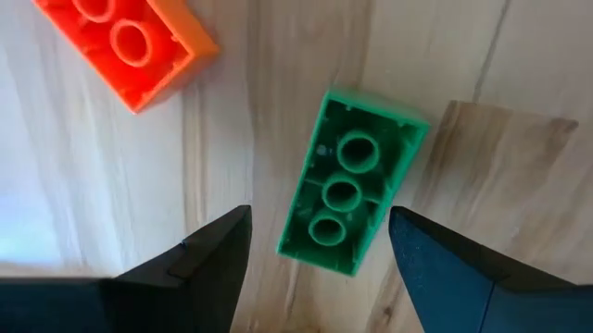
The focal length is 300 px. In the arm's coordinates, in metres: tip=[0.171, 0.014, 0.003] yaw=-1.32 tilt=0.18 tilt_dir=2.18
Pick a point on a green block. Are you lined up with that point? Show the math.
Green block: at (350, 196)
Going straight down, the gripper lands at: (326, 221)
Offset right in the picture ≈ 0.009 m
Offset up in the picture ≈ 0.010 m
Picture right, in the arm's axes = (cos(yaw), sin(yaw)) = (cos(-1.32), sin(-1.32)) = (0.248, -0.969)
Picture up, in the arm's axes = (-sin(yaw), cos(yaw)) = (0.969, 0.248)
Move = offset right × picture right + offset up × picture up = 0.009 × (0.248, -0.969) + 0.010 × (0.969, 0.248) = (0.012, -0.006) m
Goal = tip + move = (0.171, 0.014) + (0.012, -0.006) = (0.183, 0.008) m
Length of the move = √(0.012² + (-0.006)²) = 0.013 m
Lined up (within 0.02 m)? 0.013 < 0.02, so yes
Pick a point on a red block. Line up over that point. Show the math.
Red block: at (125, 42)
Going straight down, the gripper lands at: (326, 221)
Offset right in the picture ≈ -0.065 m
Offset up in the picture ≈ 0.061 m
Picture right, in the arm's axes = (cos(yaw), sin(yaw)) = (cos(-1.32), sin(-1.32)) = (0.248, -0.969)
Picture up, in the arm's axes = (-sin(yaw), cos(yaw)) = (0.969, 0.248)
Move = offset right × picture right + offset up × picture up = -0.065 × (0.248, -0.969) + 0.061 × (0.969, 0.248) = (0.043, 0.078) m
Goal = tip + move = (0.171, 0.014) + (0.043, 0.078) = (0.214, 0.092) m
Length of the move = √(0.043² + 0.078²) = 0.089 m
Lined up to begin with (within 0.02 m)? 0.089 ≥ 0.02, so no
